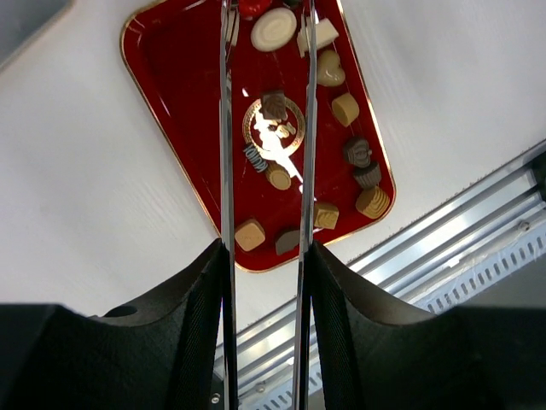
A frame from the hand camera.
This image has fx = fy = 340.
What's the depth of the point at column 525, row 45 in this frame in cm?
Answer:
I'd say 30.2 centimetres.
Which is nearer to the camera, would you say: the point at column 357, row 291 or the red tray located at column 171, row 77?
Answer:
the point at column 357, row 291
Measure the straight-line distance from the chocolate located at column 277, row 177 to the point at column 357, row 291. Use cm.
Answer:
My estimate is 21.4 centimetres.
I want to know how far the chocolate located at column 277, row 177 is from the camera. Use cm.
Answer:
Its depth is about 29.5 centimetres.
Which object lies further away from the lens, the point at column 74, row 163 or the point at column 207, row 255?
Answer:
the point at column 74, row 163
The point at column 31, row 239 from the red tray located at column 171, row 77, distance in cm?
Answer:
Just about 19.6 centimetres.
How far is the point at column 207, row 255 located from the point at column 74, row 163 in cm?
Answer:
22.8 centimetres or so.
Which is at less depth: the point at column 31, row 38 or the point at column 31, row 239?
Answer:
The closer one is the point at column 31, row 38.
